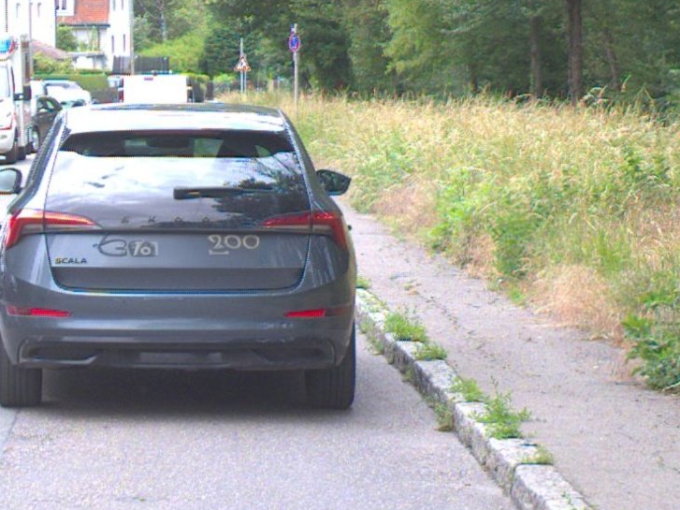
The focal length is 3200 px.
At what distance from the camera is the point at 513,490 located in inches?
502

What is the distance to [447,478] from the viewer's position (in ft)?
42.8

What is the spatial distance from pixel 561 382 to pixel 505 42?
50968 millimetres

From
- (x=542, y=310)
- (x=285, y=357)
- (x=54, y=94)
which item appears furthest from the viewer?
(x=54, y=94)

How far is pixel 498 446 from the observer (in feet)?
44.8

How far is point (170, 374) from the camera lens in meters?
14.3

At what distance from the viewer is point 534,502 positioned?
12129mm

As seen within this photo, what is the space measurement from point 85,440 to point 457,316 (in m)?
6.31

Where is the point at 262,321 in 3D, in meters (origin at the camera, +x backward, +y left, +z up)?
(-14.18, 0.34, -0.29)

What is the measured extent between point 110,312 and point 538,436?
6.86 ft

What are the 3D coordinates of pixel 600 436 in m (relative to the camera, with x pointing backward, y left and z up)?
(-13.52, -1.08, -0.75)

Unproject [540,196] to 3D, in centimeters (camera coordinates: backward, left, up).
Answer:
(-2663, -165, 49)

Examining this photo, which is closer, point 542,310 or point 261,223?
point 261,223

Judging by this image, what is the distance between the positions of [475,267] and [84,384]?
1265 cm

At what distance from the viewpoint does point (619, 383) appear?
16.3 metres

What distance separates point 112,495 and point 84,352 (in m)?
1.90

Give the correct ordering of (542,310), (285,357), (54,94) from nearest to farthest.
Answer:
(285,357) → (542,310) → (54,94)

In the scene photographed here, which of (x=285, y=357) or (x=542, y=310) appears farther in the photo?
(x=542, y=310)

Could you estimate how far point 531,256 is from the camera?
77.3ft

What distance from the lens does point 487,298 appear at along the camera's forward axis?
22.8 metres

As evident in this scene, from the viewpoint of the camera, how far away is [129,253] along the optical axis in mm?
14193

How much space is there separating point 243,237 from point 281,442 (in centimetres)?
92
